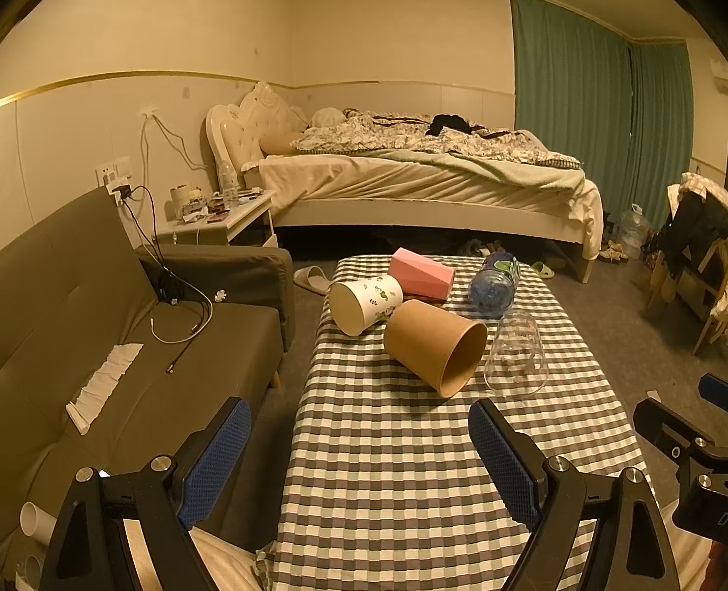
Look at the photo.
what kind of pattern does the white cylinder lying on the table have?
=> it has a small green leafy print on white.
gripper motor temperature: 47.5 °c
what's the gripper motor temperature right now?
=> the gripper motor is at 47.5 °c.
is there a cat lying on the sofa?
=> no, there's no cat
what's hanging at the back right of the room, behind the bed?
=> green curtains
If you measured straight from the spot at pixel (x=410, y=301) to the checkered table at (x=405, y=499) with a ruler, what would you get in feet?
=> 0.7 ft.
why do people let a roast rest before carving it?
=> resting lets the juices settle back into the meat so fewer run out when it's cut.
